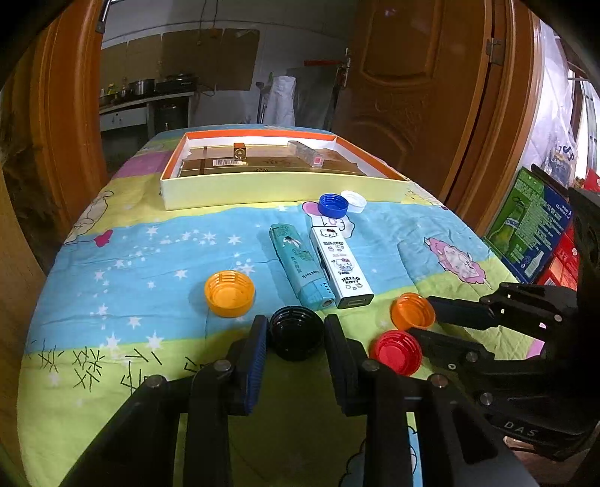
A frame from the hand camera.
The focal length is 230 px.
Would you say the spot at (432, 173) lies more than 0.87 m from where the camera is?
Nope.
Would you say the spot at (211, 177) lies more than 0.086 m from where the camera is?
Yep.
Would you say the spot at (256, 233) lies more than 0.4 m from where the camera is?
Nope.
